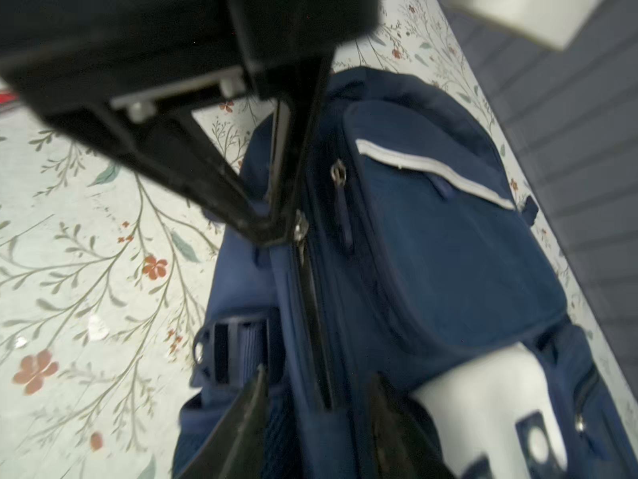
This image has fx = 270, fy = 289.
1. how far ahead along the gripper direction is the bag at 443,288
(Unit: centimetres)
Approx. 5.5 centimetres
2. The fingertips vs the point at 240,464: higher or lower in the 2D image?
Higher
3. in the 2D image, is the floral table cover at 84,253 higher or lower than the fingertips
Higher
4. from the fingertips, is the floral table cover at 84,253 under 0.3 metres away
Yes
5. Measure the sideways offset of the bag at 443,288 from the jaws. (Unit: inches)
Right by 2.7 inches
